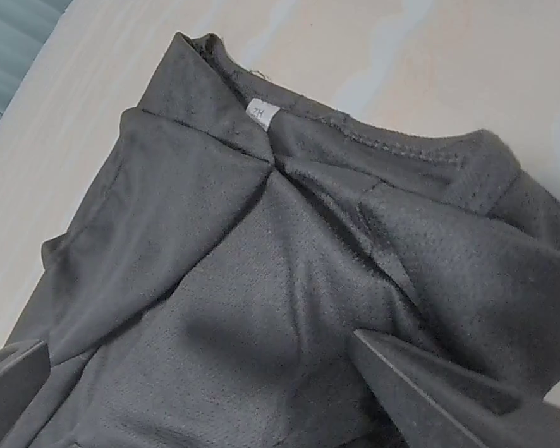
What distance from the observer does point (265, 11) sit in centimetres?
17.6

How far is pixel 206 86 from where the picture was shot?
161 mm

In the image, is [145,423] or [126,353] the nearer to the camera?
[145,423]

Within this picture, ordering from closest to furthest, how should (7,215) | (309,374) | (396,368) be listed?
(396,368) < (309,374) < (7,215)

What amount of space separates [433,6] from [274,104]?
8.2 cm

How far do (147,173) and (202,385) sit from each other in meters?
0.110

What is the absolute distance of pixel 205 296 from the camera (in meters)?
0.126

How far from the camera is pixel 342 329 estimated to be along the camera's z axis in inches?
3.89

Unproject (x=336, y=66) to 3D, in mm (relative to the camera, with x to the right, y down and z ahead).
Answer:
(27, -68, 137)

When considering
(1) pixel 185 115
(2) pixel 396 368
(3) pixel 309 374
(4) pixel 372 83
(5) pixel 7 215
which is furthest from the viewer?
(5) pixel 7 215

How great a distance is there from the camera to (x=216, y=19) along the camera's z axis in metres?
0.205

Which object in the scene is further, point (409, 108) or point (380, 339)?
point (409, 108)

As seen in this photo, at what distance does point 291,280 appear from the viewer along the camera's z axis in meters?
0.109

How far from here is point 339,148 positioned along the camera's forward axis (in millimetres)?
119

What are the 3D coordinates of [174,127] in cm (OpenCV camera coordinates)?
(-5.4, -5.0, 16.0)

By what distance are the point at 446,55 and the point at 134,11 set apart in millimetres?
365

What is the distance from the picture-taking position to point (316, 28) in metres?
0.150

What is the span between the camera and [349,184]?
10.6 centimetres

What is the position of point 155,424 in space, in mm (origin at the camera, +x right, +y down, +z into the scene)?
(-45, 82, 115)

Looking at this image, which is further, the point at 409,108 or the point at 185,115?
the point at 185,115

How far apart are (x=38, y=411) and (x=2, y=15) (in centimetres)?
164.4

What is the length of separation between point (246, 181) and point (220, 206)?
0.049 feet

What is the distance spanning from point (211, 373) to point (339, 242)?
64 millimetres
